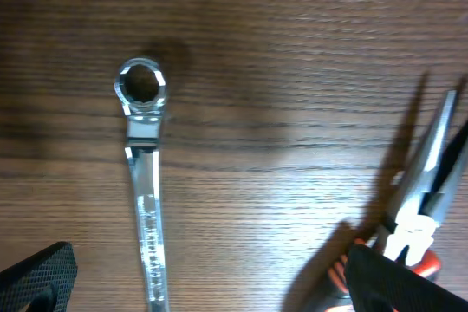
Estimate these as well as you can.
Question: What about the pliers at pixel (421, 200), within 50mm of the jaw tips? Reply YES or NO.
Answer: NO

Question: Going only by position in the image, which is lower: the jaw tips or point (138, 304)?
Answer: point (138, 304)

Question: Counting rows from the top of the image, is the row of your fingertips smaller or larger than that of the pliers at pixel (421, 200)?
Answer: larger

